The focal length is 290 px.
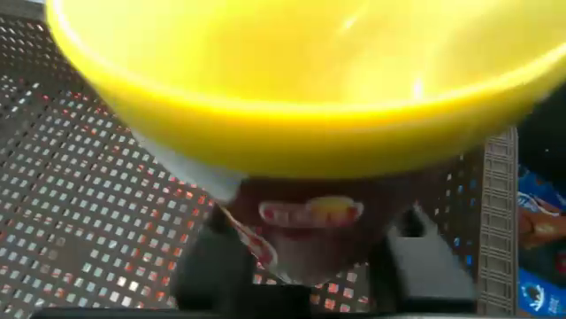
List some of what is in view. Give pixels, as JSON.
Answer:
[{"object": "yellow lid", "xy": [292, 97]}]

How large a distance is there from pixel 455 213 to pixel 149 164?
0.233 metres

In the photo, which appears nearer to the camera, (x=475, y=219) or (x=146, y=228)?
(x=475, y=219)

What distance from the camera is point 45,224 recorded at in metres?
0.232

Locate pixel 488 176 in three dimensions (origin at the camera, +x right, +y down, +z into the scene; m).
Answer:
(0.107, 0.007, 0.149)

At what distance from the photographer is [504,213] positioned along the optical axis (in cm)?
13.9

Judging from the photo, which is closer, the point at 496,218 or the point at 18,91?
the point at 496,218

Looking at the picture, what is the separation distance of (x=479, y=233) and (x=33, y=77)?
15.80 inches

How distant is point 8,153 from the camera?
0.262 meters

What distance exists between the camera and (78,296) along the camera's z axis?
0.208 metres

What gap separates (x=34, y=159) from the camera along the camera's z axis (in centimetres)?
25.8

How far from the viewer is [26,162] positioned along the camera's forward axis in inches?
10.12

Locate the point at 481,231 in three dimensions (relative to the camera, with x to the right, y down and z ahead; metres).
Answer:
(0.095, 0.033, 0.138)

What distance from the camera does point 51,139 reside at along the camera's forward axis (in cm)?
26.5

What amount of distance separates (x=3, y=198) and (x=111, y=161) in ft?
0.310

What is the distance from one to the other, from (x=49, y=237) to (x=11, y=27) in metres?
0.183

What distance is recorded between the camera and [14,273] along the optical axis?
0.721ft

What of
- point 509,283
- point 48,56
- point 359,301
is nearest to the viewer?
point 509,283
